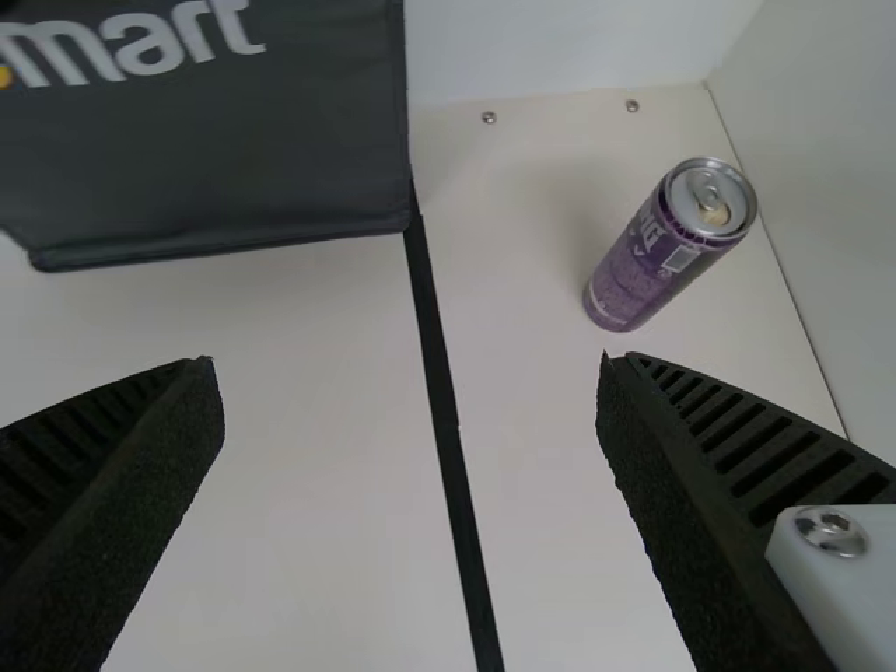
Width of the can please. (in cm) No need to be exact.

5 cm

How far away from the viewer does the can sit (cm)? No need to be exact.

31 cm

